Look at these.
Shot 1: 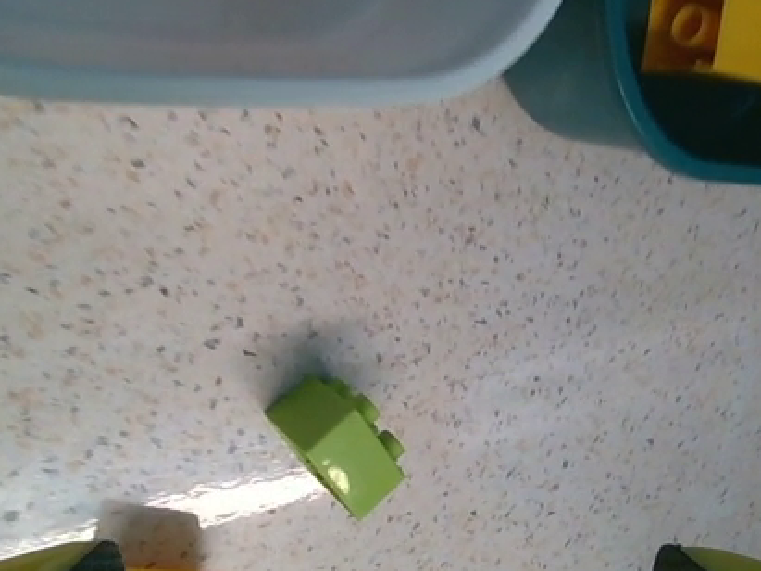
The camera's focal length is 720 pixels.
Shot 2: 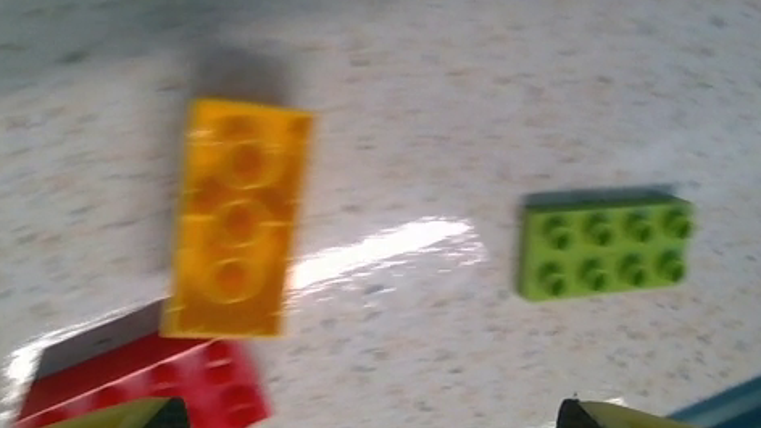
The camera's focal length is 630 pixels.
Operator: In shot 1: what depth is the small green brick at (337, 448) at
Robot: Approximately 20.3 centimeters.
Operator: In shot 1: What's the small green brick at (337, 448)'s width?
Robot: Approximately 2.6 centimeters.
